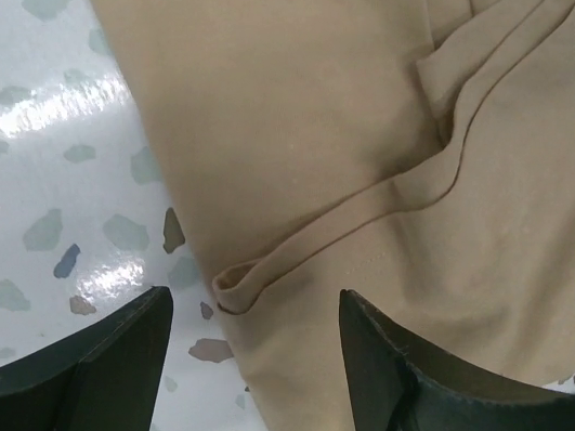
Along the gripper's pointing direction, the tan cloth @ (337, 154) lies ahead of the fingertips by 0.053 metres.
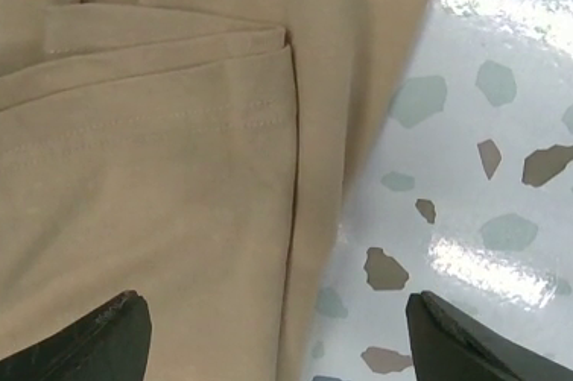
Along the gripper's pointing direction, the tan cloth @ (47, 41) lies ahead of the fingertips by 0.108 metres.
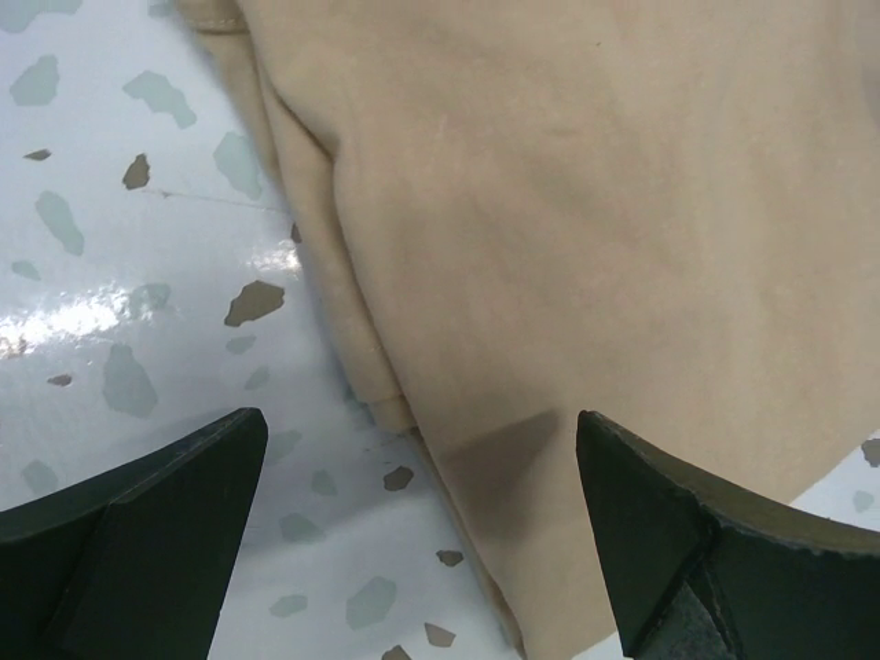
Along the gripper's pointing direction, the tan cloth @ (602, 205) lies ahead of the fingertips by 0.064 metres.
